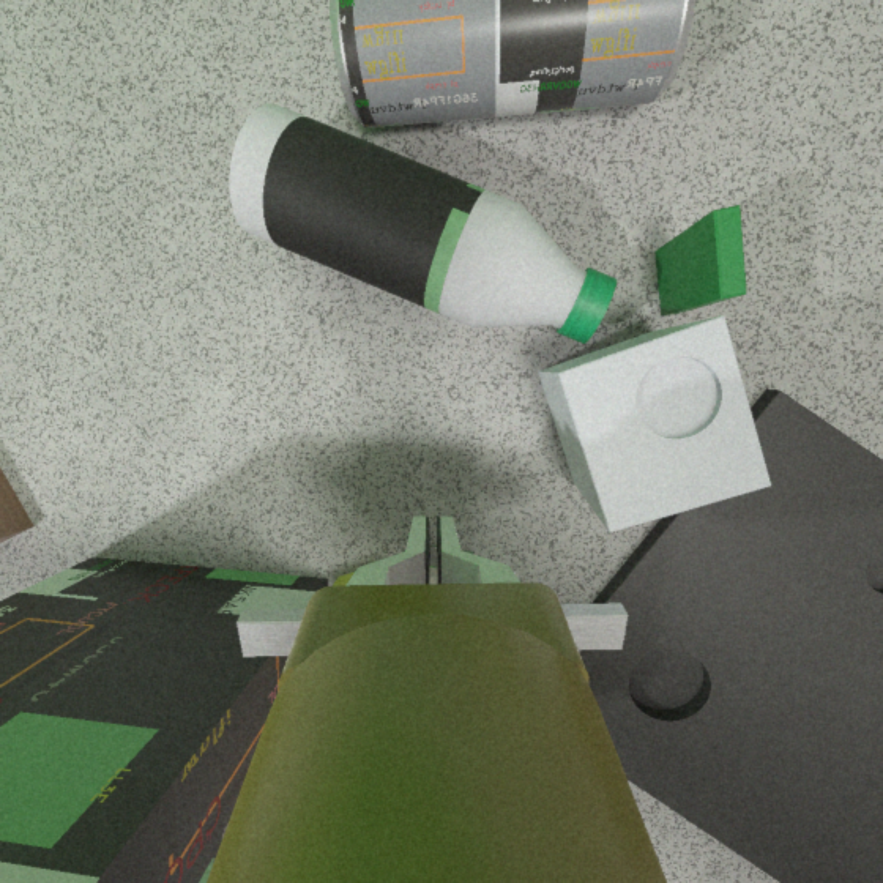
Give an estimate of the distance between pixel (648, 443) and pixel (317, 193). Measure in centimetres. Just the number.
16

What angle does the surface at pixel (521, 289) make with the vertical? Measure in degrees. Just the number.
59

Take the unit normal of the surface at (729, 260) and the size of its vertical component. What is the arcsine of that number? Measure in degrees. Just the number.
89

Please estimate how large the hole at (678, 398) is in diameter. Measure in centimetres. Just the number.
3

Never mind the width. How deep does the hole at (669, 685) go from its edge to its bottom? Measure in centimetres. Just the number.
1

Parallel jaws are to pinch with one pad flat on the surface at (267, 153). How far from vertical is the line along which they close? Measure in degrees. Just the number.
4

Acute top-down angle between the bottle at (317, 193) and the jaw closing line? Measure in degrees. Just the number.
23

